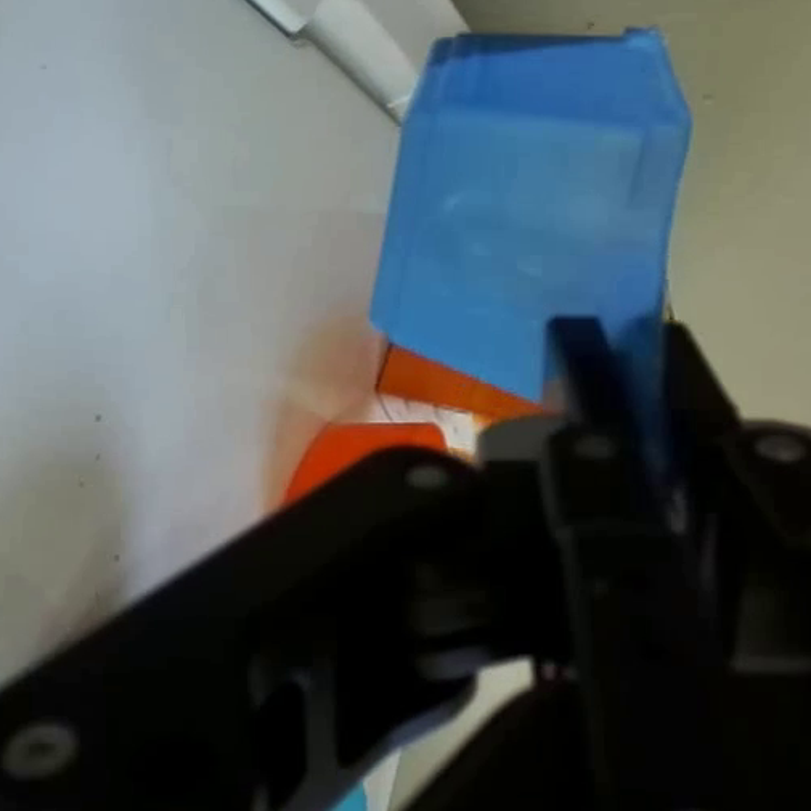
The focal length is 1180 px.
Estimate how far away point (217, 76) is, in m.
0.421
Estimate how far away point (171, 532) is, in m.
0.444
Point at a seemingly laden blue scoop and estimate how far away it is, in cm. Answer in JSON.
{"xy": [542, 153], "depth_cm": 17.6}
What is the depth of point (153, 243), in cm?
39.8
